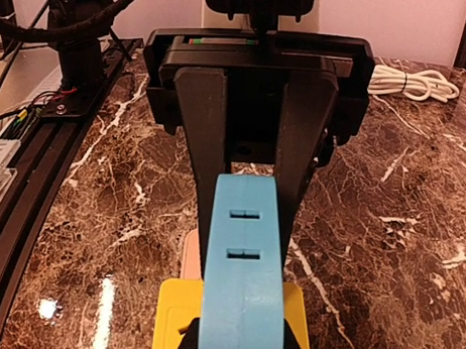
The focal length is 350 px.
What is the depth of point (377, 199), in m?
0.31
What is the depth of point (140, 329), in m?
0.20
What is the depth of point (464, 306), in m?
0.21
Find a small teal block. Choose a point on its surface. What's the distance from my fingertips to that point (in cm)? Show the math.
Where the fingertips would meet: at (238, 333), depth ≈ 9.4 cm
Small teal block: at (241, 321), depth ≈ 6.5 cm
Ahead = object depth − fingertip depth = 6.5 − 9.4 = -2.9 cm
Right of the fingertips ≈ 0.0 cm
Down from the fingertips ≈ -1.9 cm
Total distance = √(ahead² + right² + down²) = √((-2.9)² + 0.0² + (-1.9)²) = 3.5 cm
